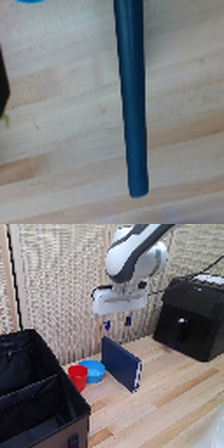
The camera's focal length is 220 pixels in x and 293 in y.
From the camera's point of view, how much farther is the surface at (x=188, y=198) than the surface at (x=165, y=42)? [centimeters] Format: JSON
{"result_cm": 11.7}
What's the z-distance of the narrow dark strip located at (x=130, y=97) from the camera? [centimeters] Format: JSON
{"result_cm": 16.3}
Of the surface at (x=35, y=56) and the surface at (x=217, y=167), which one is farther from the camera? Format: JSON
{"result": "surface at (x=217, y=167)"}
